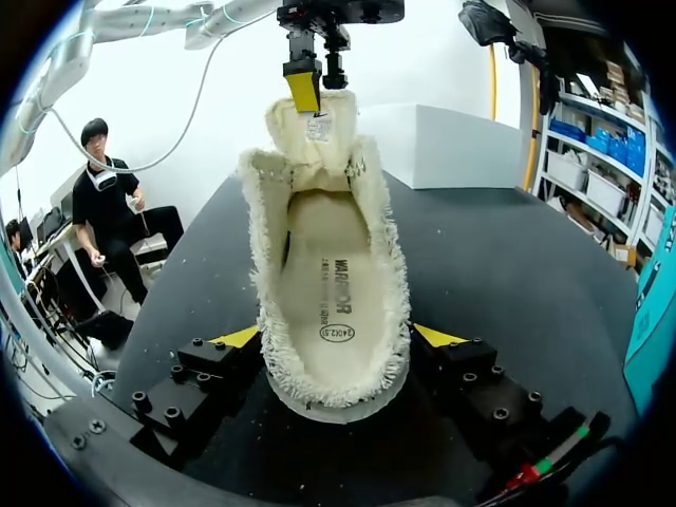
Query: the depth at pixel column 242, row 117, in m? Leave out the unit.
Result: 1.118
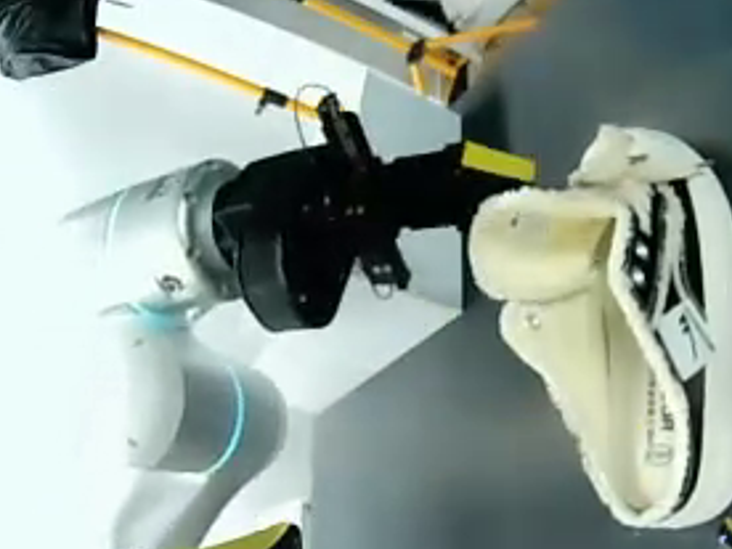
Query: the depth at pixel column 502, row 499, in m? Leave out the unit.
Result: 0.404
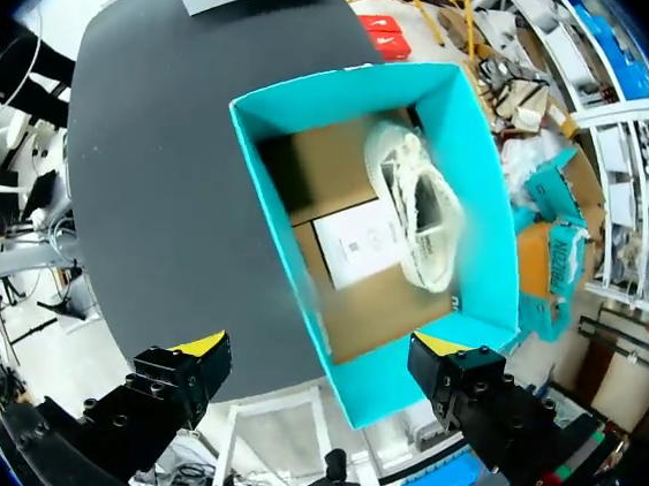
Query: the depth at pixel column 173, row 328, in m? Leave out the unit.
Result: 0.346
